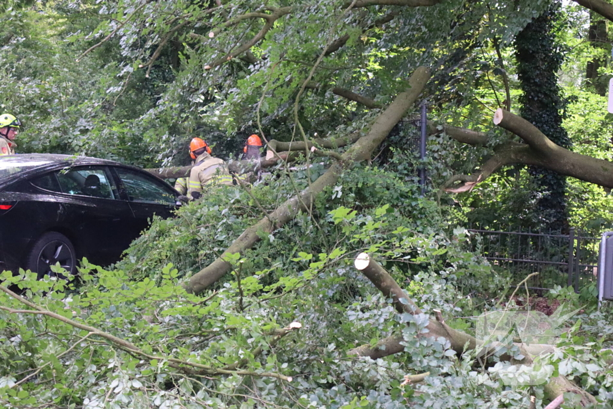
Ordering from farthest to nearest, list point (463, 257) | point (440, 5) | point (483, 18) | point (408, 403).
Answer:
point (483, 18), point (440, 5), point (463, 257), point (408, 403)

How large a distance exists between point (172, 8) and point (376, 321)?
309 inches

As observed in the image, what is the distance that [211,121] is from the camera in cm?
1981

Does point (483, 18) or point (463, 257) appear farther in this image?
point (483, 18)

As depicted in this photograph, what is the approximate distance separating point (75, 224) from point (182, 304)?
21.9ft

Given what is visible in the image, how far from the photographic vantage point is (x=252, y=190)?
12953 mm

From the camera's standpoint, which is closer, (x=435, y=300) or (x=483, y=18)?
(x=435, y=300)

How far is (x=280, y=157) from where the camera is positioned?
42.5 feet

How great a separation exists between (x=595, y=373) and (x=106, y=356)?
251 centimetres

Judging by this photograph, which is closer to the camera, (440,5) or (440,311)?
(440,311)

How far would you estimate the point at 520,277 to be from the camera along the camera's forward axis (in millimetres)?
16875

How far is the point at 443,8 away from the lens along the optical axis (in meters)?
15.1

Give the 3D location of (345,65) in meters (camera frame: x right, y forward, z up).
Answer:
(0.49, 14.98, 1.73)

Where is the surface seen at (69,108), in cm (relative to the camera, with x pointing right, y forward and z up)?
(-459, 2328, 186)

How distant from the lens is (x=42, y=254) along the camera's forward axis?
12.9 m

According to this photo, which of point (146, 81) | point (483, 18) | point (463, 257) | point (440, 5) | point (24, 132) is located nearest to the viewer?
point (463, 257)

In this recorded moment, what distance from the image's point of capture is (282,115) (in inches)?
682

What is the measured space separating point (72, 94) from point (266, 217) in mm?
16820

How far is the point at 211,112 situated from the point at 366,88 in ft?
18.8

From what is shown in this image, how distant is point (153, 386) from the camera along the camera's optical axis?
588 cm

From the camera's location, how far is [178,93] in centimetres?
1780

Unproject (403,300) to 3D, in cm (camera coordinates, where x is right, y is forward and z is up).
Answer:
(49, 602, -48)

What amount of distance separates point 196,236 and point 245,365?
649 cm
